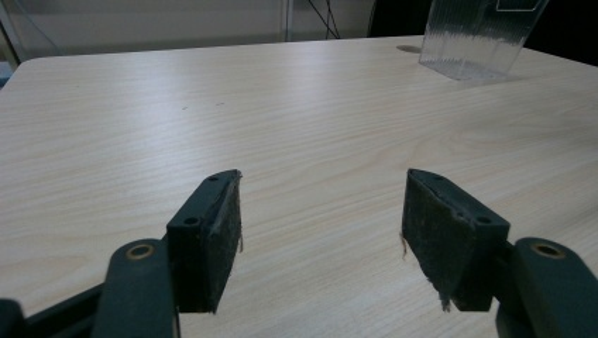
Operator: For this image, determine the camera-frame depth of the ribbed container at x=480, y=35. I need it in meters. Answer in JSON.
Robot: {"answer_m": 0.364}
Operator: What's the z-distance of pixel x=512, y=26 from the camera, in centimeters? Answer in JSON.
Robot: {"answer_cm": 36.9}
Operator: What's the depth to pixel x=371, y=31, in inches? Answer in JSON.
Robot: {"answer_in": 60.3}
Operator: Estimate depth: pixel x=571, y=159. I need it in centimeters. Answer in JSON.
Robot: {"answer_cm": 25.8}
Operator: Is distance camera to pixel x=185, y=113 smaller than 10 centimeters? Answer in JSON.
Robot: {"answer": false}
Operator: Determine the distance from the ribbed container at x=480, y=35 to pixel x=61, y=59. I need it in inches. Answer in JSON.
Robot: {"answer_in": 19.8}
